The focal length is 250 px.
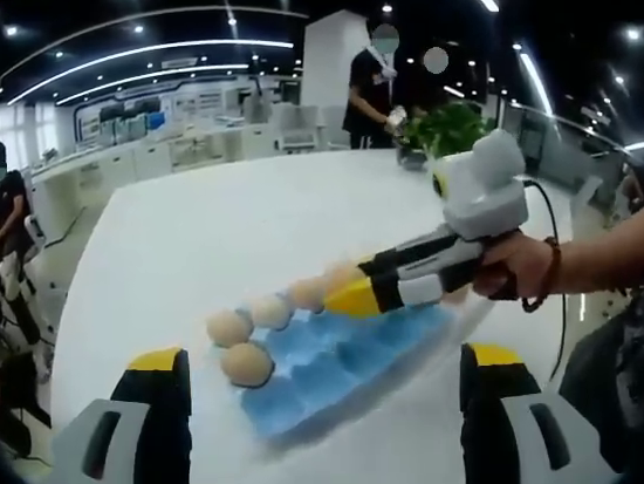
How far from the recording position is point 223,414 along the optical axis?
18.0 centimetres

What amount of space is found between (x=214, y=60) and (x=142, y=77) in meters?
1.922

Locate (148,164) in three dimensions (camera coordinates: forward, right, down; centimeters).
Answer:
(195.7, -174.1, -75.8)

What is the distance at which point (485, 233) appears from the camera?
153 millimetres

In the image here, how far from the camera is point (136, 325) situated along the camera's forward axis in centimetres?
25.2

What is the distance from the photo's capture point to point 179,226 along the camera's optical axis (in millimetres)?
487

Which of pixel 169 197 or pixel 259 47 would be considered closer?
pixel 169 197

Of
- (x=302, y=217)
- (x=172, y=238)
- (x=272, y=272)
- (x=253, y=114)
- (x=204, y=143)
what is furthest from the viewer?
(x=253, y=114)

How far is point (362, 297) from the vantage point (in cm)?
18.8

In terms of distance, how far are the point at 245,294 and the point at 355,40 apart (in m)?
3.659

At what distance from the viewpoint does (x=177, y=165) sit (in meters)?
2.275

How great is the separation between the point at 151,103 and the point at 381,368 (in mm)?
6015

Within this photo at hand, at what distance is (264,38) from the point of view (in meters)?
3.928

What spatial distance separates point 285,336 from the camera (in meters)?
0.237

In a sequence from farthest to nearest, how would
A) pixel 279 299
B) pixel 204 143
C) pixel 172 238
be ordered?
pixel 204 143 > pixel 172 238 > pixel 279 299

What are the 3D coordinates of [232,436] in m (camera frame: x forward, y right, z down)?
(0.161, -0.079, 0.175)

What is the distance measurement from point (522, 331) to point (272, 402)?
34.5cm

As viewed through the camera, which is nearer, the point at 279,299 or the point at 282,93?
the point at 279,299

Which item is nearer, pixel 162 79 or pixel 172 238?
pixel 172 238

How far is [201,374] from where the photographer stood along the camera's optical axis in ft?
0.705

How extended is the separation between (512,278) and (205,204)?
2.132ft

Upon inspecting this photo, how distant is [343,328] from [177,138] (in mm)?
2719

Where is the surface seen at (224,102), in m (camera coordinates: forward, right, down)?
(5.289, -2.505, -3.543)
